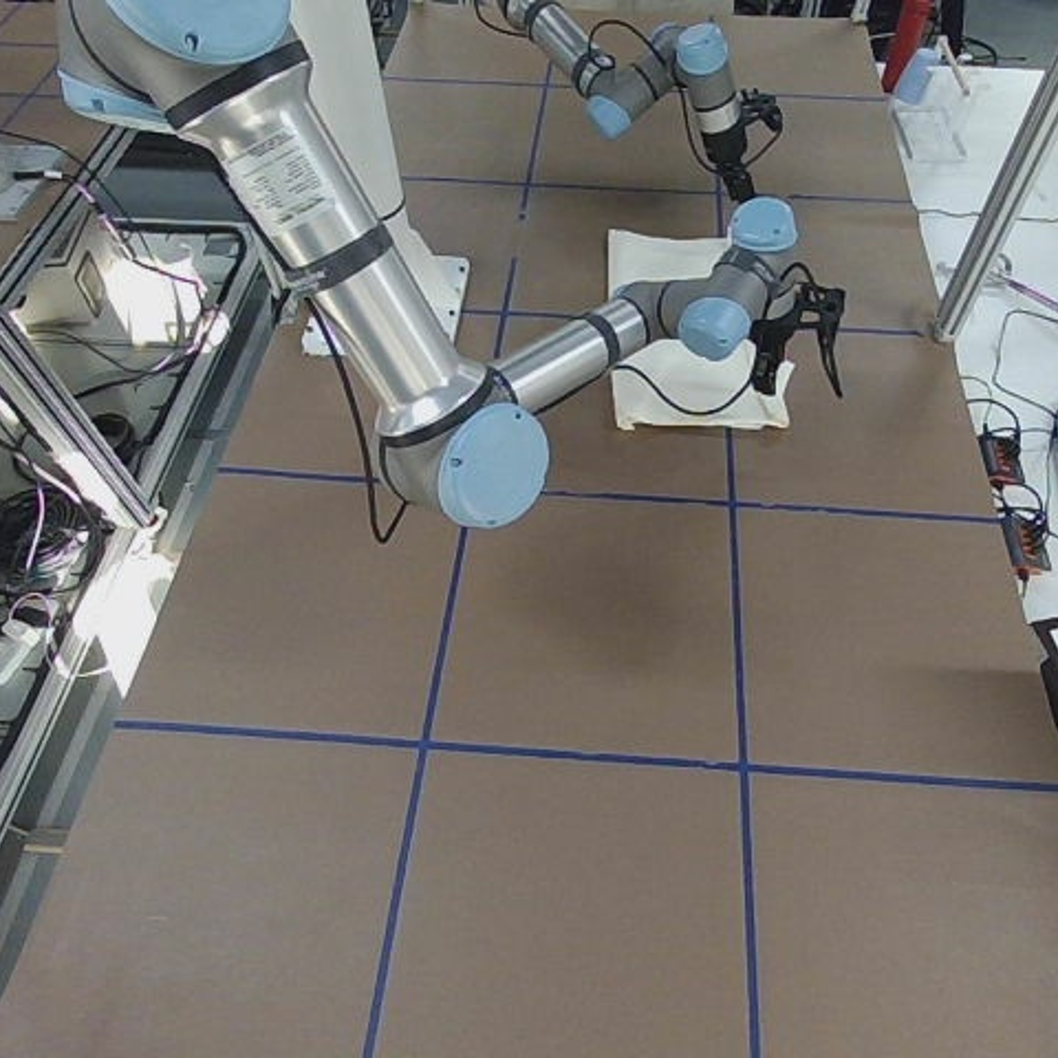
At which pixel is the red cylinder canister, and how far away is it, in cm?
(909, 31), 200.6 cm
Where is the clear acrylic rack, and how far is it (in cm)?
(935, 128), 197.5 cm
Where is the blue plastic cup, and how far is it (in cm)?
(911, 87), 196.9 cm
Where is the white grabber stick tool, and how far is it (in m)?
(1001, 270), 1.666 m
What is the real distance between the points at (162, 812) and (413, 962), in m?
0.355
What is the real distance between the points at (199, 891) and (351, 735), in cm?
23.2
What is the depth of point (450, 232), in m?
1.614
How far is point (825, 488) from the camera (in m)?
1.251
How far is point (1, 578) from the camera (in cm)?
195.4
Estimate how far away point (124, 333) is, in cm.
246.3
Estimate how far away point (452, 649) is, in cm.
109.6
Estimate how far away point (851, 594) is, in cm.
114.7
